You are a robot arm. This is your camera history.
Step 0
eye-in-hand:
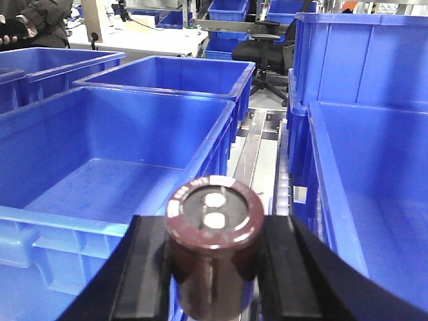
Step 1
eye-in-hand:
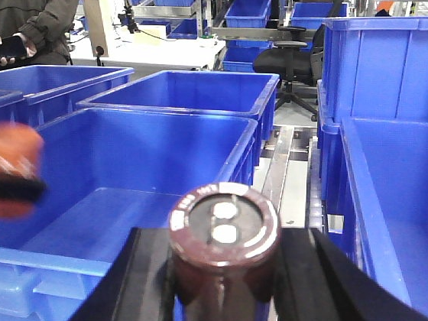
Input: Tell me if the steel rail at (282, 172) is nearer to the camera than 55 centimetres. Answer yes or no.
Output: No
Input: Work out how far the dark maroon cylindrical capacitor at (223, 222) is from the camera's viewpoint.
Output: 8.9 centimetres
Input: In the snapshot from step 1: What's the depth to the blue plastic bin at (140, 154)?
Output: 67.8 centimetres
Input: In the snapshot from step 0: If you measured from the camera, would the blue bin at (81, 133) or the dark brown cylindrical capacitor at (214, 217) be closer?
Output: The dark brown cylindrical capacitor
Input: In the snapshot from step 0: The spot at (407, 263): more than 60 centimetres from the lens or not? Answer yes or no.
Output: No
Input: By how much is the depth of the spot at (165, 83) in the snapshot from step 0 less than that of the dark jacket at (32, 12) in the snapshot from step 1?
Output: 36.6 centimetres
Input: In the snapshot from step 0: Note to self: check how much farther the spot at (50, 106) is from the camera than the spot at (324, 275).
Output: 46.2 centimetres
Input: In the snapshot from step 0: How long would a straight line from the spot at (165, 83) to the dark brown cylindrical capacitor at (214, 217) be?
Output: 99.5 centimetres
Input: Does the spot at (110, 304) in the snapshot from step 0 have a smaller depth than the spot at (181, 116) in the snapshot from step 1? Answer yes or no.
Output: Yes
